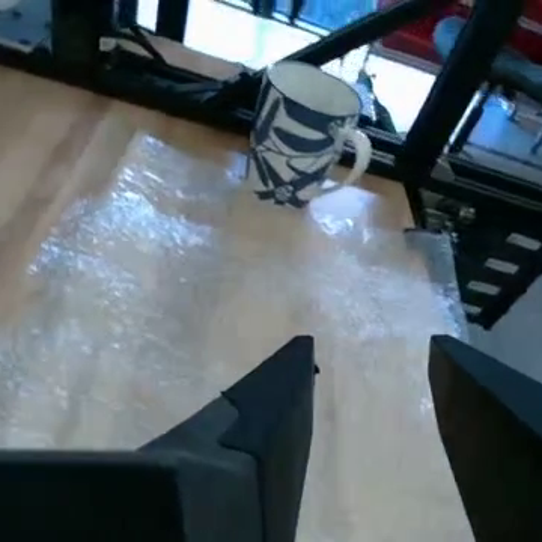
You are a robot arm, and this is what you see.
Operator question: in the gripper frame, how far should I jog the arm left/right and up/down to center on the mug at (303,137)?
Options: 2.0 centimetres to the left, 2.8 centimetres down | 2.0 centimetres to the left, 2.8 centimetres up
2.0 centimetres to the left, 2.8 centimetres up
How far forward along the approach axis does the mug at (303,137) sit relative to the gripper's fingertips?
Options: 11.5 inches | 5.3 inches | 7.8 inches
11.5 inches
